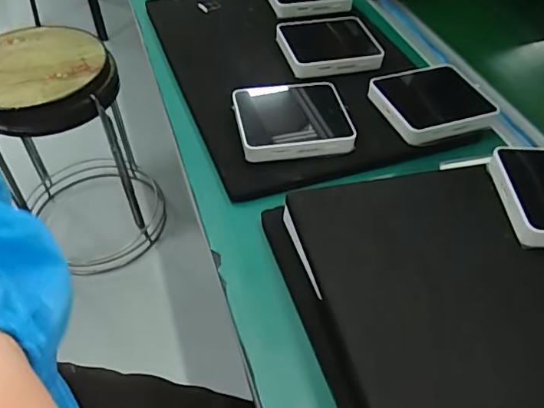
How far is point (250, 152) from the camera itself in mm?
407

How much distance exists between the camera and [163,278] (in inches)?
49.32

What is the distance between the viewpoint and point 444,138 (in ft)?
1.452

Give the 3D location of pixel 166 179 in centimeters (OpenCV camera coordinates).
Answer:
(-30.2, -6.9, 139.2)

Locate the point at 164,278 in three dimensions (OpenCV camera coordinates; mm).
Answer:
(-278, 192, 1254)

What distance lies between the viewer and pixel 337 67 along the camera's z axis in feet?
1.643

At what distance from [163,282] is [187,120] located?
861mm

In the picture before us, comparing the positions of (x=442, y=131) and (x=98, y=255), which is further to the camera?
(x=98, y=255)

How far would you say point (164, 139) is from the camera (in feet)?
4.725

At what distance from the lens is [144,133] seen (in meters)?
1.451

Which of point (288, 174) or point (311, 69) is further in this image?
point (311, 69)

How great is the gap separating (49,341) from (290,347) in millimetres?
147

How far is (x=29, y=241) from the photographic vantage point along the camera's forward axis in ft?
0.814

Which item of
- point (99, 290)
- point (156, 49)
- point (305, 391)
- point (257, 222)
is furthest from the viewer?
point (99, 290)

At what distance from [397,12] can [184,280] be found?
86.6 centimetres

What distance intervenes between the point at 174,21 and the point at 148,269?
79.4cm

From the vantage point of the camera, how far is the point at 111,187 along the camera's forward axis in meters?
1.285

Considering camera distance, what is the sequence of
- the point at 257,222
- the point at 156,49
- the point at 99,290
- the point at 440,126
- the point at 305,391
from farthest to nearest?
the point at 99,290 > the point at 156,49 > the point at 440,126 > the point at 257,222 > the point at 305,391

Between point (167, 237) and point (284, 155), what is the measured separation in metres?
0.948

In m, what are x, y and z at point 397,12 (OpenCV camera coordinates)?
(0.160, -0.245, 0.620)

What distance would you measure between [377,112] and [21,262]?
348 millimetres

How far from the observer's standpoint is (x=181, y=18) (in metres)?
0.599

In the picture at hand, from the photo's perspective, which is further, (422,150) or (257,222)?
(422,150)
